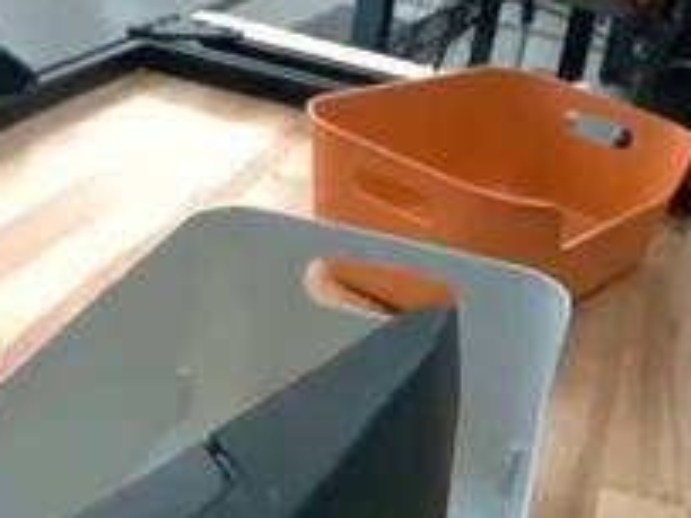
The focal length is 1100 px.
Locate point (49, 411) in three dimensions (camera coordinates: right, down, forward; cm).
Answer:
(-7.8, 4.1, 33.2)

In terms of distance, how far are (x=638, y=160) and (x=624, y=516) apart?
280 mm

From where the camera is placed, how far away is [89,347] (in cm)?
35.1

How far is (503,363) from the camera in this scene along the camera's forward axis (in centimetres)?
40.9

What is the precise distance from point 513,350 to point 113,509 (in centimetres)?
34.2

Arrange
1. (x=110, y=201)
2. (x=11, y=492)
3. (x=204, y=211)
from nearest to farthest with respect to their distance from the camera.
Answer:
(x=11, y=492)
(x=204, y=211)
(x=110, y=201)

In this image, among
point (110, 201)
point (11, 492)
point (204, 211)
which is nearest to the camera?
point (11, 492)

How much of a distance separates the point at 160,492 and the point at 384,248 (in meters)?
0.347

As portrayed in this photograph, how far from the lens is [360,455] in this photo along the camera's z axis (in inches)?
3.12

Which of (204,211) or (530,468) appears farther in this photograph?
(204,211)

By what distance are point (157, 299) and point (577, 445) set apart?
179mm

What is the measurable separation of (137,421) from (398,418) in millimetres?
321

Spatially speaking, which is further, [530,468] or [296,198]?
[296,198]

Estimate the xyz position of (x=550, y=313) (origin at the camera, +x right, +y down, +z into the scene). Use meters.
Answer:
(0.073, 0.020, 0.389)

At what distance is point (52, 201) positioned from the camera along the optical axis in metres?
0.606

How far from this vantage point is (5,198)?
0.602 meters

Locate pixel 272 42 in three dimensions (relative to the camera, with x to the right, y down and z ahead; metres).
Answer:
(-0.053, -0.170, 0.887)

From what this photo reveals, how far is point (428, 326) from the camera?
0.101m

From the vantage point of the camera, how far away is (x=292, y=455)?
3.04 inches

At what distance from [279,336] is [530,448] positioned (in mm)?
109

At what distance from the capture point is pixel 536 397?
1.288 ft

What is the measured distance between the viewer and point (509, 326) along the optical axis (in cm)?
40.6
